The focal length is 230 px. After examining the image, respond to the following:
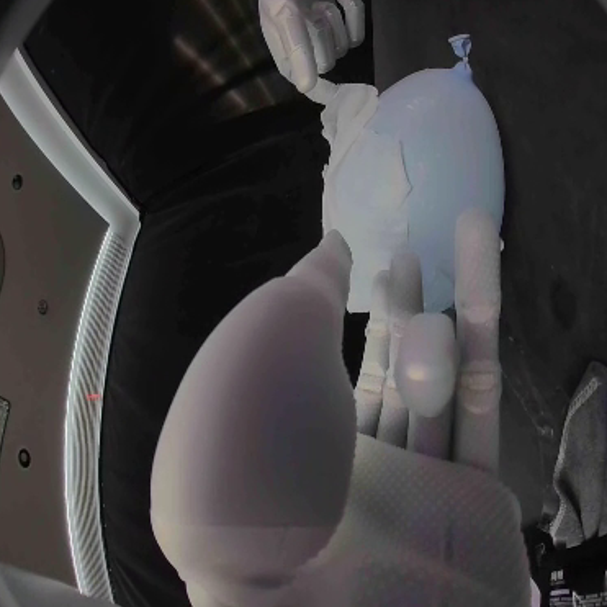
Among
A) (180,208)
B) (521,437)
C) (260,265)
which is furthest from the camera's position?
(180,208)

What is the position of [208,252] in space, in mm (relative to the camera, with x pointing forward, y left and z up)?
(1026, 460, 201)

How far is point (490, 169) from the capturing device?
0.11 metres

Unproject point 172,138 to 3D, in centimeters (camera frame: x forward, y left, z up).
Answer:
(104.6, 75.4, 76.1)

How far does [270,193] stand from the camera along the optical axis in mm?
1007

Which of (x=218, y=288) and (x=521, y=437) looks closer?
(x=521, y=437)

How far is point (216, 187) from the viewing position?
1.15 m

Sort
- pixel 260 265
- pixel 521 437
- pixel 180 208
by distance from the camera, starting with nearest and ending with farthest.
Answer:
pixel 521 437 → pixel 260 265 → pixel 180 208

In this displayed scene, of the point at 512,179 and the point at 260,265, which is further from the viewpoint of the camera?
the point at 260,265

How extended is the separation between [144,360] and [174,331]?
24.8 cm

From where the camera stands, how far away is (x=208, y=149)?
1.14m

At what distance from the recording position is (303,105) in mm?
1000

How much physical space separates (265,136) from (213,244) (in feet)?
1.81

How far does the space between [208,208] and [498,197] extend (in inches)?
49.24

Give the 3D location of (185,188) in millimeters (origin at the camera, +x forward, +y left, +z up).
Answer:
(1230, 733, 574)

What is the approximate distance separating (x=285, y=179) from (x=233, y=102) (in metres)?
0.45

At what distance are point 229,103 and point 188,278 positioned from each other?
0.74 metres

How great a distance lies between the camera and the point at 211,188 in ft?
3.80

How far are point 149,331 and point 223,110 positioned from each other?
0.99 meters

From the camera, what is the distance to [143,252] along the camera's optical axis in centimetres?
124.3

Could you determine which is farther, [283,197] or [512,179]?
[283,197]

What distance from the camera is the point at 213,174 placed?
3.870 ft

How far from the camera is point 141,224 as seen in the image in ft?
4.42
